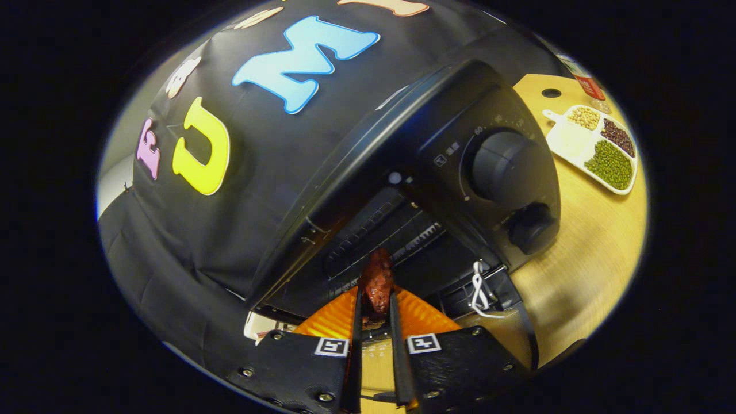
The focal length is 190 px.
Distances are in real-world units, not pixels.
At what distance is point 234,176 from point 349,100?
1.264 feet

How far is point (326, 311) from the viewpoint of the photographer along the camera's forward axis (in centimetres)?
9.7

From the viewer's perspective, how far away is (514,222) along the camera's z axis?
0.09 metres

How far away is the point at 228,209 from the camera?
0.47 meters

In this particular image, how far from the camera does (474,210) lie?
8.1 cm

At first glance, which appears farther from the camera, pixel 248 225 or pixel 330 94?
pixel 248 225

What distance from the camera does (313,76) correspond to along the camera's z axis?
0.30 m

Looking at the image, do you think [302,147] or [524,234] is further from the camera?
[302,147]

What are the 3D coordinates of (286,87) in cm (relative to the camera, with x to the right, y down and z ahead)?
(-19.6, -33.0, 30.7)

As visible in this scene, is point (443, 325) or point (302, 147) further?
point (302, 147)

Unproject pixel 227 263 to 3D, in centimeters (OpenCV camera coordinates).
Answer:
(-57.8, 24.1, 56.4)

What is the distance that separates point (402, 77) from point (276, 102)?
0.971 ft

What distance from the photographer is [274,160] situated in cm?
40.4

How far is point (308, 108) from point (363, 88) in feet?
0.43

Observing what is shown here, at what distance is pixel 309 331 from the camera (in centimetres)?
7.4

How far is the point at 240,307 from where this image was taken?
632 millimetres

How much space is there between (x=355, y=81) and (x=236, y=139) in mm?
344

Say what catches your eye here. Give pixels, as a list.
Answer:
- electric oven [414, 190]
- desk [581, 259]
